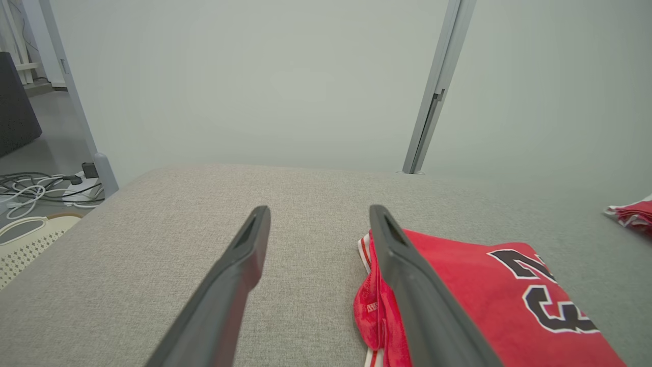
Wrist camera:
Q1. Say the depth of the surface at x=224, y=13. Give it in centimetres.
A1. 59.0 centimetres

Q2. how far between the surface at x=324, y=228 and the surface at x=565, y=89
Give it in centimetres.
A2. 90.6 centimetres

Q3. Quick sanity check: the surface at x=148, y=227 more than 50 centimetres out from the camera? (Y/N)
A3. N

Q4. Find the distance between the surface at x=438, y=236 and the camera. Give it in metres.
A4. 0.332 metres

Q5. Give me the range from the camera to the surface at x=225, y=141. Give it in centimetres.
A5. 75.7 centimetres

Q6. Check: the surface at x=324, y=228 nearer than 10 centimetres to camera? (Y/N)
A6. N

